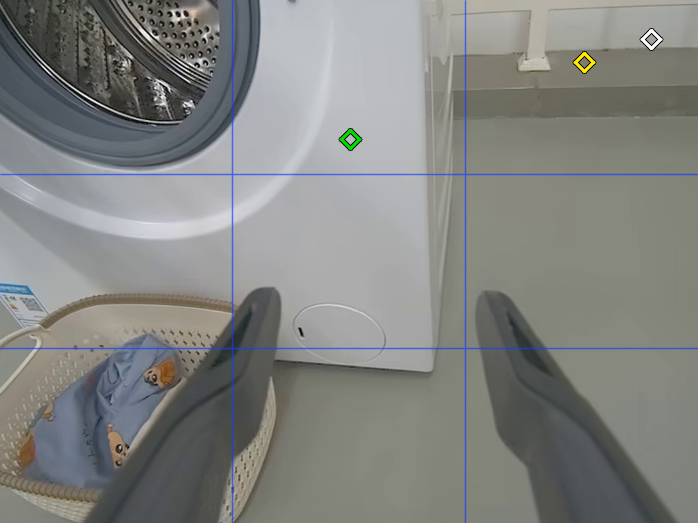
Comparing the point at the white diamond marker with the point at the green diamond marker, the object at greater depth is the point at the white diamond marker.
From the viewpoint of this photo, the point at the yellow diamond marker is one hundred twelve centimetres away.
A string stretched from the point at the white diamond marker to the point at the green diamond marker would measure one hundred nine centimetres.
